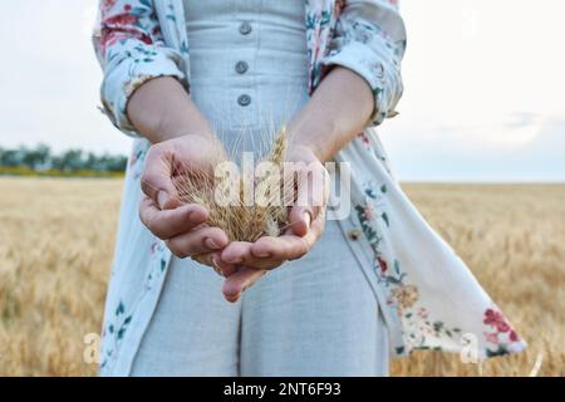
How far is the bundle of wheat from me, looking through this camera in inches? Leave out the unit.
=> 36.5
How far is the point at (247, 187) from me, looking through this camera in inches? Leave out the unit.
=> 36.7
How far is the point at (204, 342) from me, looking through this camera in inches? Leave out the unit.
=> 44.0
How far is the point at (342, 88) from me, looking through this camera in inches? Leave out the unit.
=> 43.0
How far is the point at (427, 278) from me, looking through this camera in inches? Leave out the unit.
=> 48.6
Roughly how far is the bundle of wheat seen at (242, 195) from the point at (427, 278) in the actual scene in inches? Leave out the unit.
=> 15.3
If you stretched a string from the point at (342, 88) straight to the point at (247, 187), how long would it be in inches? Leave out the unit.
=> 8.6
